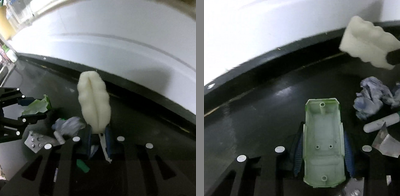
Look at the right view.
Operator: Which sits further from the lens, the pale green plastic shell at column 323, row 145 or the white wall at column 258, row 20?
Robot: the white wall
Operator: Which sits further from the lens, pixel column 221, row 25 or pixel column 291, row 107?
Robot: pixel column 291, row 107
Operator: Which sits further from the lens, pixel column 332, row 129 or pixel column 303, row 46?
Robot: pixel column 303, row 46
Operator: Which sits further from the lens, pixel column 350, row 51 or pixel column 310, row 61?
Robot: pixel column 310, row 61
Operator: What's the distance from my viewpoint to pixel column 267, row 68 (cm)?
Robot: 17.2 cm
